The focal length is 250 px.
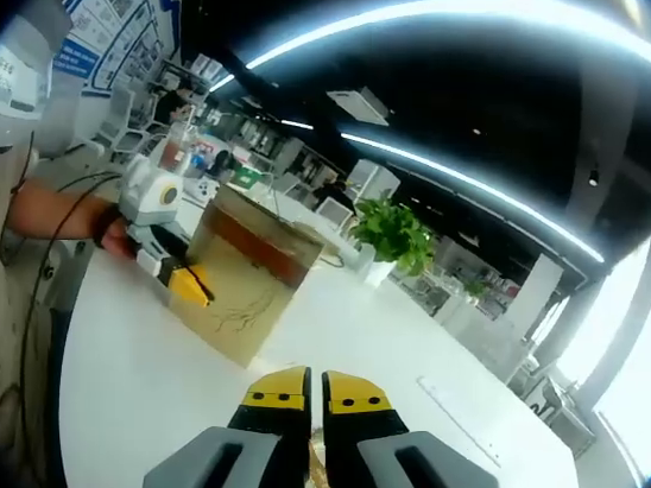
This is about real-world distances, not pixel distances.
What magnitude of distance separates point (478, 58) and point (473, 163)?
216.6 centimetres

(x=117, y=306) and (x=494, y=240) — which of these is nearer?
(x=117, y=306)

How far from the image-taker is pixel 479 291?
11.216 feet

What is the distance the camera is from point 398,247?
862mm

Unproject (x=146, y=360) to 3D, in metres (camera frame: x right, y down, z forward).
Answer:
(-0.173, 0.112, 0.179)

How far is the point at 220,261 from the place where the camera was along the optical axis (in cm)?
24.0

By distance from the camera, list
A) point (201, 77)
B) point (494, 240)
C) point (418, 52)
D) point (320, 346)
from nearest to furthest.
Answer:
1. point (320, 346)
2. point (418, 52)
3. point (201, 77)
4. point (494, 240)

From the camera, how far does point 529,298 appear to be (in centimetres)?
372.4

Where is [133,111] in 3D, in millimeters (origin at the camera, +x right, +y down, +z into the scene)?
(-3282, -2303, 2916)

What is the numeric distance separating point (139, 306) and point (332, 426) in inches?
10.74

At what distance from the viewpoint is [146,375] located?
0.16 meters

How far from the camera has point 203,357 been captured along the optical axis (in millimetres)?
234

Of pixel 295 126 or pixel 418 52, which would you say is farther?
pixel 295 126

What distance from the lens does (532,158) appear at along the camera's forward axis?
2249mm

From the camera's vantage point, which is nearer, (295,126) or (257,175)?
(257,175)

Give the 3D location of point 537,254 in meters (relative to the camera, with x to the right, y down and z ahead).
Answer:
(4.832, 0.213, 4.237)

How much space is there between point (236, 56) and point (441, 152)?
4442 millimetres

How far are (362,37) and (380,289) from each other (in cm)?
291.8

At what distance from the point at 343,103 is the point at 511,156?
111.28 inches

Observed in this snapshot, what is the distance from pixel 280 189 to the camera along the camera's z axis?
2.48 meters

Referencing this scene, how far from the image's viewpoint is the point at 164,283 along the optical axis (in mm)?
233

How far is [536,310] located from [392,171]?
4274mm

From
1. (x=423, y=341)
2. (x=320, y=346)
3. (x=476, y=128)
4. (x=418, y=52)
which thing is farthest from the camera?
(x=476, y=128)
